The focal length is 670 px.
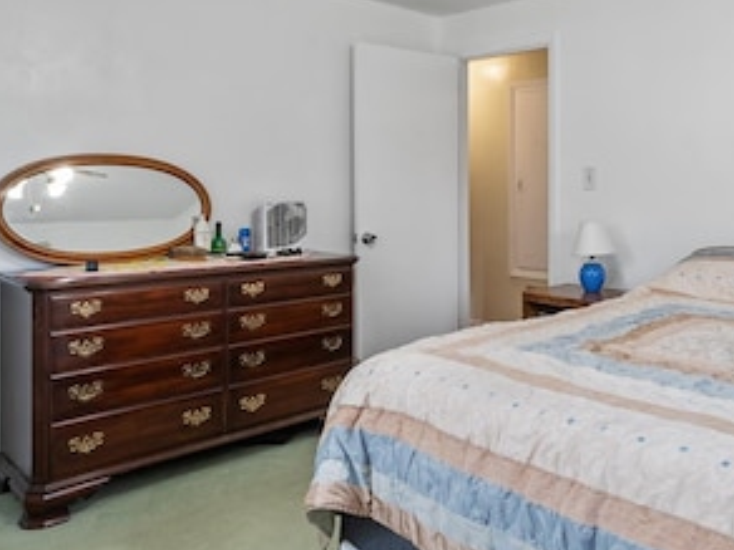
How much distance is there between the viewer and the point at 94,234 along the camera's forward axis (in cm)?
341

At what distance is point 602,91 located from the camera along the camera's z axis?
3605 mm

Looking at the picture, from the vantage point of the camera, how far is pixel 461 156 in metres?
4.58

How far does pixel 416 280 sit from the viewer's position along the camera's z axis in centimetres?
446

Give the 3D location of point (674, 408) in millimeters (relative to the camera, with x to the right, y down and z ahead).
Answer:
(690, 296, 1444)

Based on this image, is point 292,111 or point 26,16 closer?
point 26,16

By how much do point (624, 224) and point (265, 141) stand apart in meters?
2.08

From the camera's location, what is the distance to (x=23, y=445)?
118 inches

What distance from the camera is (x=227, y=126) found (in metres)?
3.75

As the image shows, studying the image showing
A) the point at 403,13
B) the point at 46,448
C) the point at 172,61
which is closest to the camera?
the point at 46,448

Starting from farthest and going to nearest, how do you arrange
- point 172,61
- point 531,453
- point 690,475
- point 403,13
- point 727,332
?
point 403,13
point 172,61
point 727,332
point 531,453
point 690,475

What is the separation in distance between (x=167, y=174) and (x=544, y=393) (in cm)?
253

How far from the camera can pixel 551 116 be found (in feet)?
12.7

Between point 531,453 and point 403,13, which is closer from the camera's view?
point 531,453

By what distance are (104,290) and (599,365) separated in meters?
2.02

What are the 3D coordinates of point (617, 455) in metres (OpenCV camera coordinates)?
(0.50, 0.36, 1.32)

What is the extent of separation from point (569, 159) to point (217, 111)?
2005mm

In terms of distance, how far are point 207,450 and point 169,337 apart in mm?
645

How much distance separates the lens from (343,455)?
1922 millimetres

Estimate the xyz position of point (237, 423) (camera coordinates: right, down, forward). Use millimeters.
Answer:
(-550, 653, 3363)

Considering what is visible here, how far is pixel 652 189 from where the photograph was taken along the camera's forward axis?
3.43 meters

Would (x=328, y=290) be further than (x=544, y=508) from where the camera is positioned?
Yes

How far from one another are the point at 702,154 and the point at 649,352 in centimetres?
177
